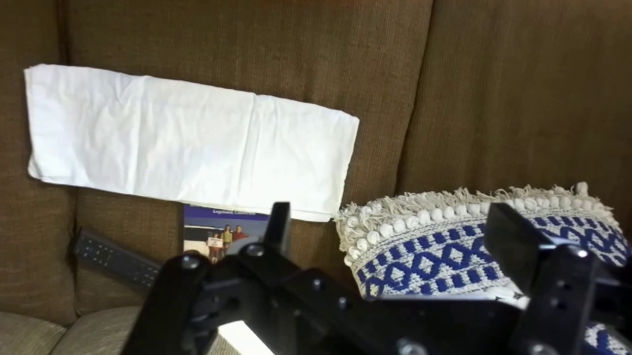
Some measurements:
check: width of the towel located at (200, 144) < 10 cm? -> no
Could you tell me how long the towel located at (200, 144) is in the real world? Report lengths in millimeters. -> about 469 mm
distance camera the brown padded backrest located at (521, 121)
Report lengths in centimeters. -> about 59.0 cm
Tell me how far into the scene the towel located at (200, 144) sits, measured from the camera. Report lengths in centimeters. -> about 54.7 cm
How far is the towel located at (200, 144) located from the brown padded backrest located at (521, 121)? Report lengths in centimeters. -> about 51.1 cm
